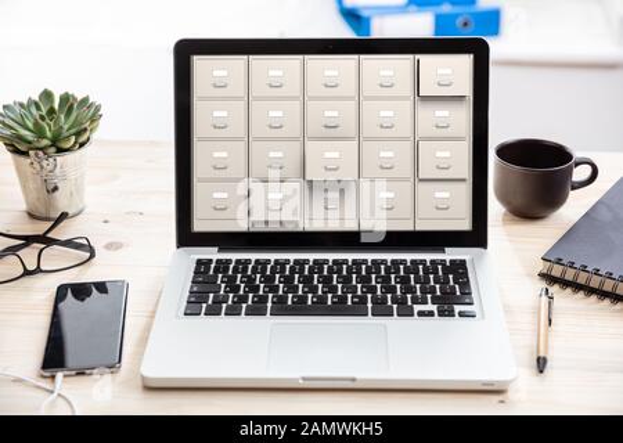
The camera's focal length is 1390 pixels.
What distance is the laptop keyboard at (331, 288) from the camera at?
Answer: 1.305 m
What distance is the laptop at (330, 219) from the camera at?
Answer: 1.382 m
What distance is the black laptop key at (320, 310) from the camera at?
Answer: 1.275 m
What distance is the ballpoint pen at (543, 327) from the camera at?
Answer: 1.260 m
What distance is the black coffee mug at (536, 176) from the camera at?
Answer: 1.432 m
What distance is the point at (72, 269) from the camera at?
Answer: 1.389 m
